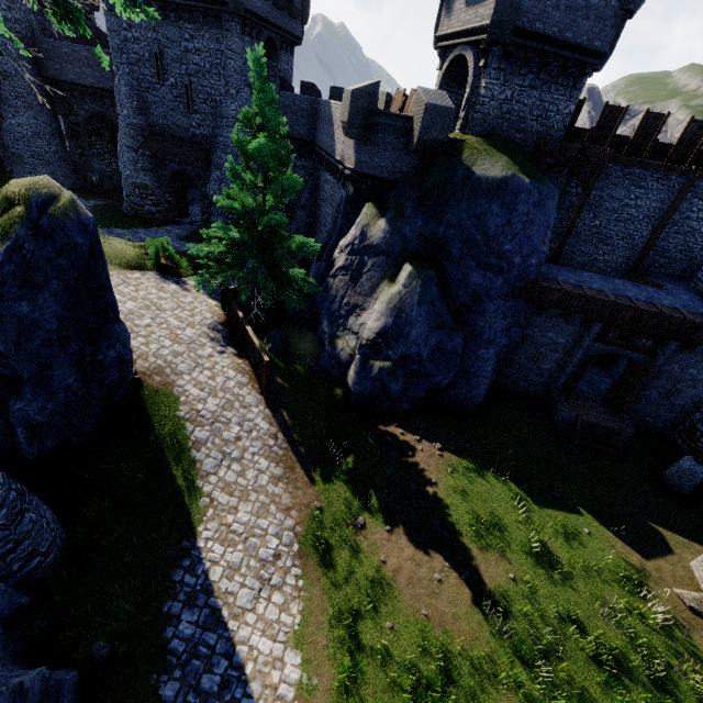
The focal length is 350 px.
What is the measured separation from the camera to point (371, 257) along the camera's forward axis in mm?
15906

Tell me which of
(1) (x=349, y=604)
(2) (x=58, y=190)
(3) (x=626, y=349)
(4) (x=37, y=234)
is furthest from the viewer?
(3) (x=626, y=349)

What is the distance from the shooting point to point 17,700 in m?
5.25

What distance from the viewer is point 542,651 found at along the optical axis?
9.30 m

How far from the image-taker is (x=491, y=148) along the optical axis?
15.0 meters

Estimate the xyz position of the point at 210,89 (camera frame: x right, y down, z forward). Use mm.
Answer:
(-9857, -18295, 24547)

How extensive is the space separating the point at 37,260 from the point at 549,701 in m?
14.5

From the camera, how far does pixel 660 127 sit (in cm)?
1738

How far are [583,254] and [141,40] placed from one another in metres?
32.1

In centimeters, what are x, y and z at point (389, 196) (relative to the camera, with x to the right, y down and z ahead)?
(185, -757, 1712)

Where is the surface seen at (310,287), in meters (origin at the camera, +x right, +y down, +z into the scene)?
(-1.92, -3.00, 16.42)

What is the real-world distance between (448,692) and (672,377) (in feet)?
51.7

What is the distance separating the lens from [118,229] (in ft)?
88.4

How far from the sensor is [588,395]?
57.4 ft

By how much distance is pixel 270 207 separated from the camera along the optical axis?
14.8 m

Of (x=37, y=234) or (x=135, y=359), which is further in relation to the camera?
(x=135, y=359)

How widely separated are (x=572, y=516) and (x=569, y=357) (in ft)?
23.5

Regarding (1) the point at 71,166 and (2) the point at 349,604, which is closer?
(2) the point at 349,604

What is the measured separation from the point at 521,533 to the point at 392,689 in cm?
618

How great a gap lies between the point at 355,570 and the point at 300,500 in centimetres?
262

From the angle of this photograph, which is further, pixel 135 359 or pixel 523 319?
pixel 523 319

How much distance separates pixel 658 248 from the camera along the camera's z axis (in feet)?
63.1

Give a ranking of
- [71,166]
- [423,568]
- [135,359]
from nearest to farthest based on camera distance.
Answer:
1. [423,568]
2. [135,359]
3. [71,166]
